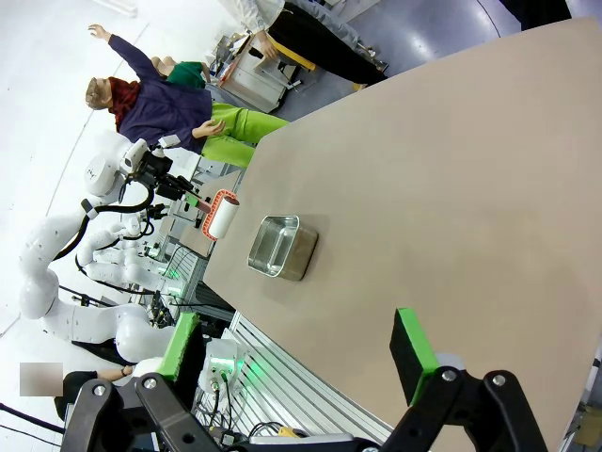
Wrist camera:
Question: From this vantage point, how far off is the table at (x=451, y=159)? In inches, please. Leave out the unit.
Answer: 18.0

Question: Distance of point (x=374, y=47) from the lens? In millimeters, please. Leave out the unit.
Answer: 2932

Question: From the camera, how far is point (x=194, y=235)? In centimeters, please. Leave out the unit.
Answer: 250.7

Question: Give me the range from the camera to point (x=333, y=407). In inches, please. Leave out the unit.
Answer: 25.4

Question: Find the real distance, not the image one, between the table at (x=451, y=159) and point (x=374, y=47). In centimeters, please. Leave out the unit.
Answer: 302.7

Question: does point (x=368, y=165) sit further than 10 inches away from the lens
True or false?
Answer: true

